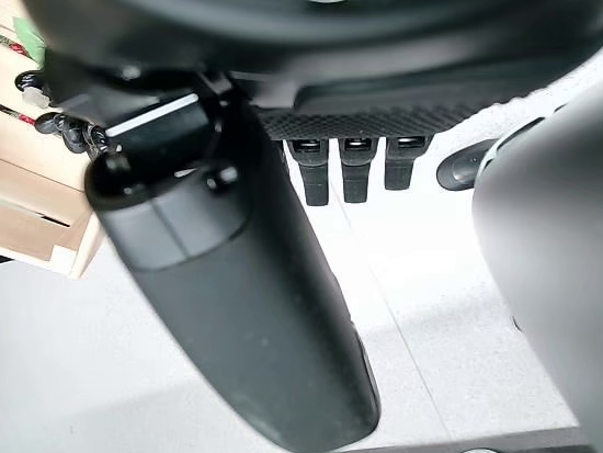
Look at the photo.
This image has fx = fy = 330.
Does point (570,163) lie beyond 10 centimetres of the camera? Reply YES or NO.
Answer: NO
Does point (105,97) lie beyond 10 centimetres of the camera? Reply YES or NO.
Answer: NO
Does point (338,411) lie beyond 4 centimetres of the camera? Reply YES or NO.
Answer: YES
Does point (291,205) lie beyond 2.8 centimetres of the camera? Reply YES or NO.
Answer: YES
Does point (575,290) lie beyond 10 centimetres of the camera? Reply YES or NO.
Answer: NO
Does point (269,417) lie beyond 17 centimetres of the camera? Reply YES or NO.
Answer: NO
Checking: how far is point (206,284) from my camera right now? Roughly is fine. Tell me briefly.
Answer: About 6 centimetres from the camera.
Based on this photo, what's the distance between point (575,290) and point (105,97)? Roughly is fine. Answer in a sentence.
Answer: That's roughly 10 centimetres.
